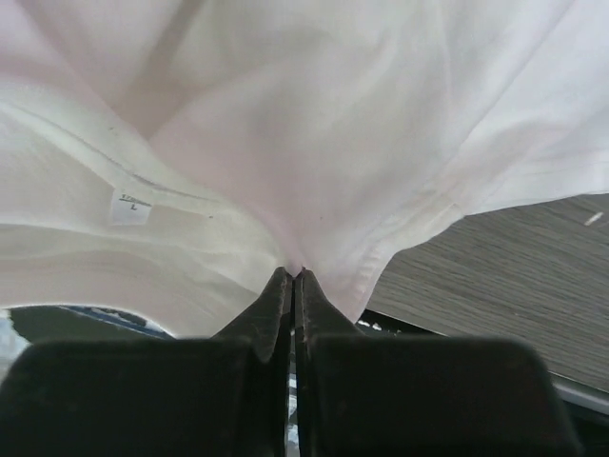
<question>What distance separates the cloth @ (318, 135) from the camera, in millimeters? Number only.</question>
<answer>155</answer>
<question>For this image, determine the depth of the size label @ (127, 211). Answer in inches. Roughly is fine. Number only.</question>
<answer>6</answer>
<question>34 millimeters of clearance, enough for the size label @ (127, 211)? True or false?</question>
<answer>True</answer>
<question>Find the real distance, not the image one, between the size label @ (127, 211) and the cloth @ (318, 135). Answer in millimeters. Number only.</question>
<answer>85</answer>
